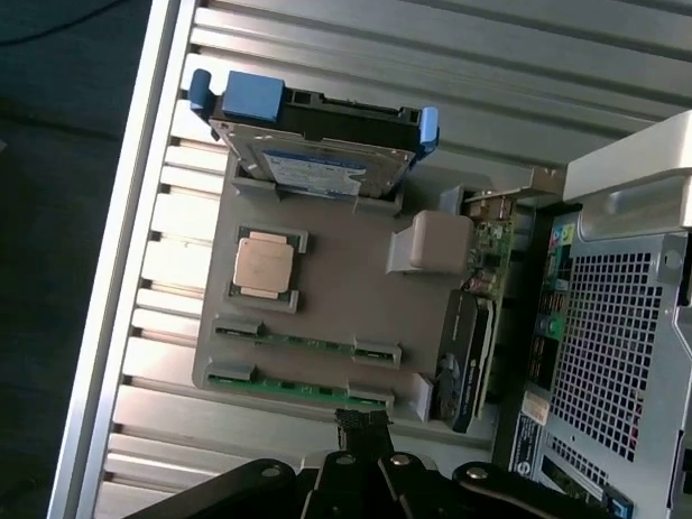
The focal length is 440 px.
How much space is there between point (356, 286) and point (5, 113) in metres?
1.342

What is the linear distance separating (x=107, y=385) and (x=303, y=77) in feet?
0.986

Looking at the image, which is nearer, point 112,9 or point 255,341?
point 255,341

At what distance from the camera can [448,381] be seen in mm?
309

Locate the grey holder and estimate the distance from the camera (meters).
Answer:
[352, 292], 0.356 meters

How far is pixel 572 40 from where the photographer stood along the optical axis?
0.380 metres

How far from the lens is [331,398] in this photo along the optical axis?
0.334m

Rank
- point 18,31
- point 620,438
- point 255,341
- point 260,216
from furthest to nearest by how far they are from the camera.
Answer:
point 18,31
point 260,216
point 255,341
point 620,438

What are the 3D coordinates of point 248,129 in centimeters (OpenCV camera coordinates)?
(-4.7, -6.3, 21.4)

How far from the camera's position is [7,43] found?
3.980 feet

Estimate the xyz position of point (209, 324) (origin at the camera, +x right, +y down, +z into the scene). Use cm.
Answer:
(-11.0, 5.2, 35.3)

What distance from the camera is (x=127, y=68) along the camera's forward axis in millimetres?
1211

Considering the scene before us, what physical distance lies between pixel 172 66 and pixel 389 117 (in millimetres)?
243

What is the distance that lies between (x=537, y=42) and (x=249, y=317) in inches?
13.27

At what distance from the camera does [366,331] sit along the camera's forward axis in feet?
1.167

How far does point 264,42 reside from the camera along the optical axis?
37.0 centimetres

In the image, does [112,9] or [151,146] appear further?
[112,9]

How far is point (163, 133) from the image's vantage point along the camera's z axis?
363 millimetres
